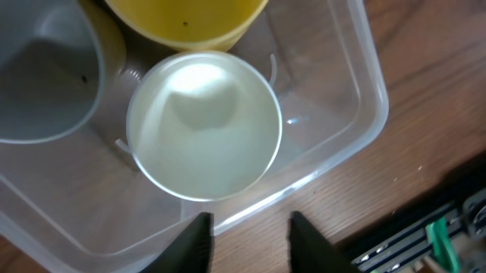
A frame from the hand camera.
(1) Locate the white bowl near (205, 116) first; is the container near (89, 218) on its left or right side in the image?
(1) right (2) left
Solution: (2)
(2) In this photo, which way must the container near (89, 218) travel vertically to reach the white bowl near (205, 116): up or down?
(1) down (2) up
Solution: (2)
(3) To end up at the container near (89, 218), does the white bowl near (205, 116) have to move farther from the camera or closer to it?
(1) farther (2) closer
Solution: (1)
